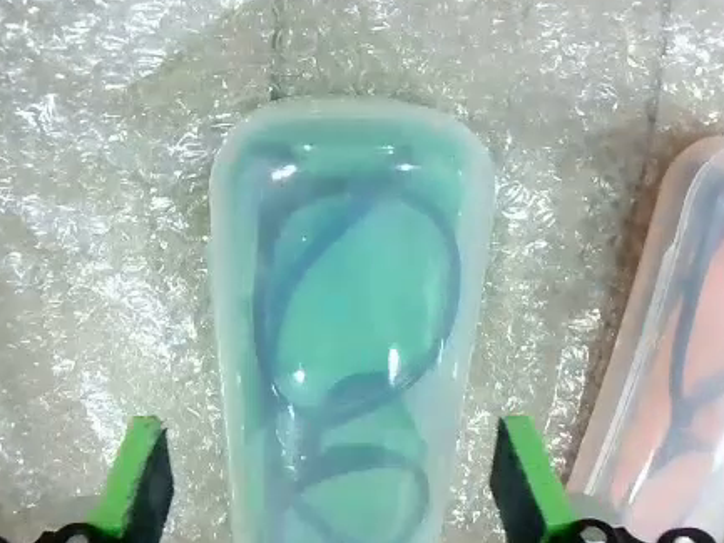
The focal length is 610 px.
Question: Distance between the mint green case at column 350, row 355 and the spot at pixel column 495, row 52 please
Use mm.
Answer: 76 millimeters

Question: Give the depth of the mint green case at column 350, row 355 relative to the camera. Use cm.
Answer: 13.7 centimeters

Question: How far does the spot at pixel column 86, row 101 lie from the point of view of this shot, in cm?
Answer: 13.0 centimeters

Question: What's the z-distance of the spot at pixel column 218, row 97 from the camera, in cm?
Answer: 13.2 centimeters

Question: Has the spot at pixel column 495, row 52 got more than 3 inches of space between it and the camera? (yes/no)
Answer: yes

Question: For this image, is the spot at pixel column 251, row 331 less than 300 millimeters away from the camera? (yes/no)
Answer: yes

